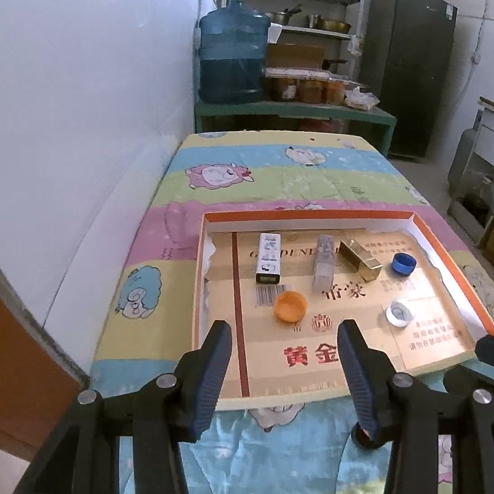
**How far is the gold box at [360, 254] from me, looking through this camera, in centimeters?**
31.3 centimeters.

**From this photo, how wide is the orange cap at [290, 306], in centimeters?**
3.2 centimeters or so.

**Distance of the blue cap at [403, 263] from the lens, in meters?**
Around 0.331 meters.

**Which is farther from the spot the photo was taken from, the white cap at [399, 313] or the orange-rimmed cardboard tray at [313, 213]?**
The orange-rimmed cardboard tray, by depth.

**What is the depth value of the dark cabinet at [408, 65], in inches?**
About 62.7 inches.

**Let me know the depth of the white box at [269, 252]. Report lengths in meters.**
0.313 meters, roughly.

